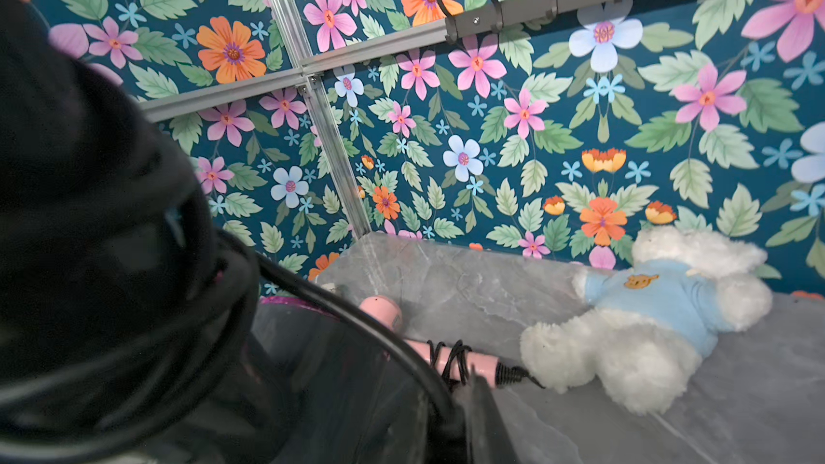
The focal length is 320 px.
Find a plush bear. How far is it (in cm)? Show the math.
Pixel: (690, 294)
Opposite edges: (573, 386), (727, 238)
Span in pixels = √((727 - 573)² + (386 - 238)²) = 214 px
Real span ≈ 25.3 cm
Depth = focal length · real span / span in pixels = 320 · 25.3 / 214 = 37.8 cm
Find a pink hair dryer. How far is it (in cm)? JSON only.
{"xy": [500, 374], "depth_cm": 40.3}
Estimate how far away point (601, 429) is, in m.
0.346
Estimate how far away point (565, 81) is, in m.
0.468
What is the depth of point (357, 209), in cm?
87.3
